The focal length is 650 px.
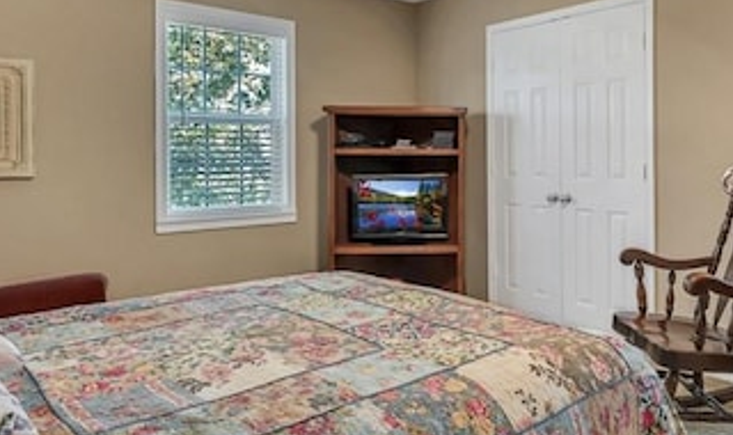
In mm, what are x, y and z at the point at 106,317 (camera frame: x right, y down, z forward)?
(-731, 292, 2061)

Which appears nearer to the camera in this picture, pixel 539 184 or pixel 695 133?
pixel 695 133

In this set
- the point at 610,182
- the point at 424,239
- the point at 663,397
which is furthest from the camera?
the point at 424,239

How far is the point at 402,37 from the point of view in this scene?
505 centimetres

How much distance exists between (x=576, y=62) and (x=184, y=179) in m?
2.49

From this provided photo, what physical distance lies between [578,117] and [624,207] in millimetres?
646

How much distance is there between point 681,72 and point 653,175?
0.57 metres

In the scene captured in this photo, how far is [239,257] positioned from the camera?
4.37 meters

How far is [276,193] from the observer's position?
4548 mm

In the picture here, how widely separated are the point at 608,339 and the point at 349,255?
118 inches

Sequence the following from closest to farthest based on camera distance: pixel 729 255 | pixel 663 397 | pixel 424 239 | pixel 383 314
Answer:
pixel 663 397 < pixel 383 314 < pixel 729 255 < pixel 424 239

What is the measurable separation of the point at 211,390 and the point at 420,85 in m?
4.12

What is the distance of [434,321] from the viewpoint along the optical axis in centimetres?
172

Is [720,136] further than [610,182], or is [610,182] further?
[610,182]

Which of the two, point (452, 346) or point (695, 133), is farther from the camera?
point (695, 133)

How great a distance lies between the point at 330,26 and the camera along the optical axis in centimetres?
468

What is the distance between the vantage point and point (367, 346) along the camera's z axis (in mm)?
1535

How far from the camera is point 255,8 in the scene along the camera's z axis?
4.36 metres

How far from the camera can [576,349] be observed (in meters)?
1.42

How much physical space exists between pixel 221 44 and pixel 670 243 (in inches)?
118

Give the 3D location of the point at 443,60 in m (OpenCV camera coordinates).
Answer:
(0.60, -1.18, 4.89)

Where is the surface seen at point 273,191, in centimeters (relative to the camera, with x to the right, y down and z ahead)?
(-58, -17, 454)

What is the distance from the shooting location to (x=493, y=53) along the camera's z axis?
4.45 meters
